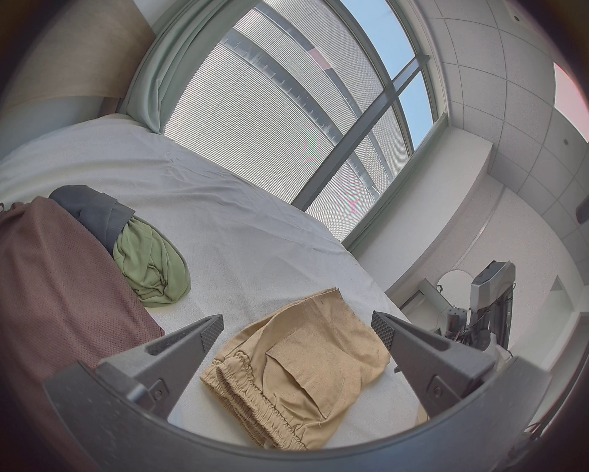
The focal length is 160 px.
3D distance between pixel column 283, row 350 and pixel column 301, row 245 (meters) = 0.52
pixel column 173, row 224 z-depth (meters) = 0.29
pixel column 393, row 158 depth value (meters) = 1.73
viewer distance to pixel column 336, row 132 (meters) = 1.31
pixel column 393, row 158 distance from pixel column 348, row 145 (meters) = 0.89
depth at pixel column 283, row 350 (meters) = 0.20
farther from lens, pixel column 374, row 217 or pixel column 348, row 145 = pixel column 374, row 217
